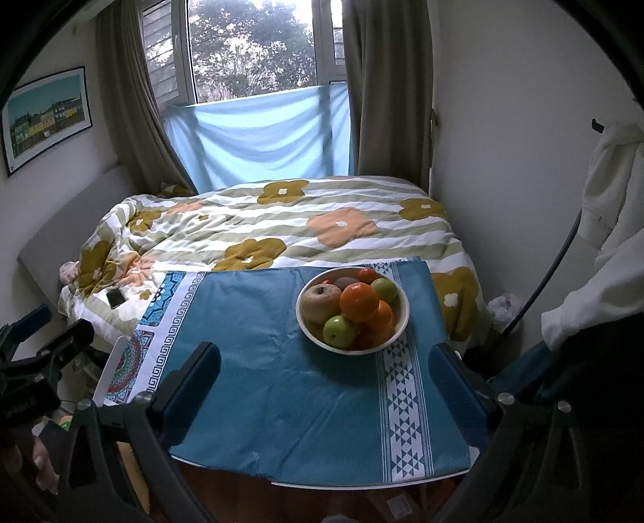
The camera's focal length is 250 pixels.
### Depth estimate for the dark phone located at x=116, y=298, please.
Depth: 78.0 cm.

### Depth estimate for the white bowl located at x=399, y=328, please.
Depth: 39.3 cm.

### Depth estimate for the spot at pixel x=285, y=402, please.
Depth: 33.5 cm.

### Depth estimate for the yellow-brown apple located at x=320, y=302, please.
Depth: 39.7 cm.

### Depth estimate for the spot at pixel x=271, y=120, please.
Depth: 139.0 cm.

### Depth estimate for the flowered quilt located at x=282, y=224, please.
Depth: 104.6 cm.

